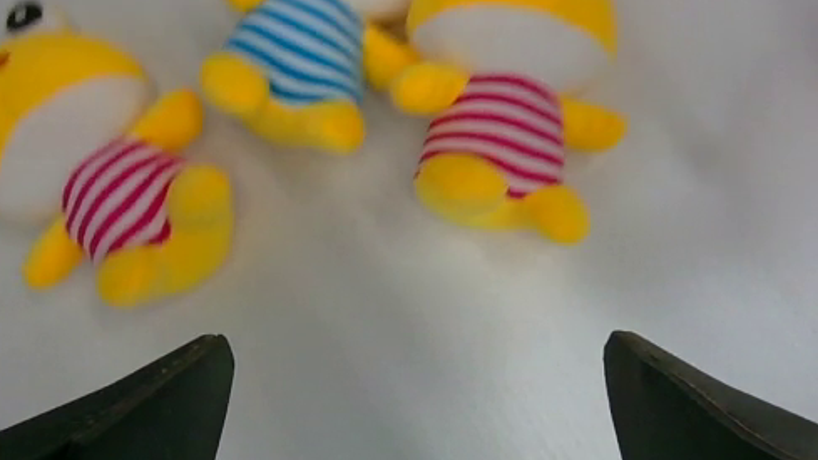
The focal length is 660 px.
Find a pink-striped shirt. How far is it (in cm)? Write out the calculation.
Position in the image: (114, 191)
Opposite edges: (108, 252), (131, 139)
Span in the image = sqrt((131 - 108)**2 + (252 - 139)**2) = 115 px
Actual span ~ 6.5 cm
Depth = focal length * actual span / span in the image = 660 * 6.5 / 115 = 37.3 cm
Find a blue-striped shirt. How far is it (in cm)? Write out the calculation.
Position in the image: (300, 35)
Opposite edges: (261, 4), (358, 97)
Span in the image = sqrt((358 - 261)**2 + (97 - 4)**2) = 134 px
Actual span ~ 7.3 cm
Depth = focal length * actual span / span in the image = 660 * 7.3 / 134 = 36.0 cm
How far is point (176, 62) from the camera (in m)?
0.434
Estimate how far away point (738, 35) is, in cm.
41.7
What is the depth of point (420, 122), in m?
0.423
